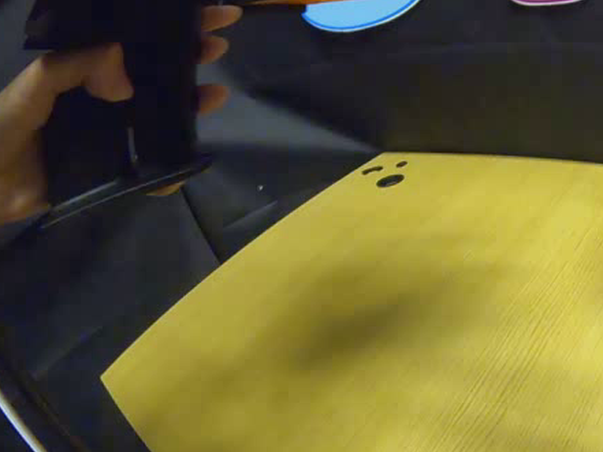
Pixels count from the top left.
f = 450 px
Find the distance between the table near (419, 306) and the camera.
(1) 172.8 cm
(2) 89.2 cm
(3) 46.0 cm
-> 3
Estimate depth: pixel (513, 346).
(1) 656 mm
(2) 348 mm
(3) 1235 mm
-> 2
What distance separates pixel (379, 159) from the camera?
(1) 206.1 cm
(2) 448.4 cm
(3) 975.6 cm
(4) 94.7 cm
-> 4
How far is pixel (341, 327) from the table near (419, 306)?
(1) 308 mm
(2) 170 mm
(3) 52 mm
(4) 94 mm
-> 4
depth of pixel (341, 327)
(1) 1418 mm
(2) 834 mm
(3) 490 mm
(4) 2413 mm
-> 3
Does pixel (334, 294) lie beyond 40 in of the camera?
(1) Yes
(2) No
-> 2
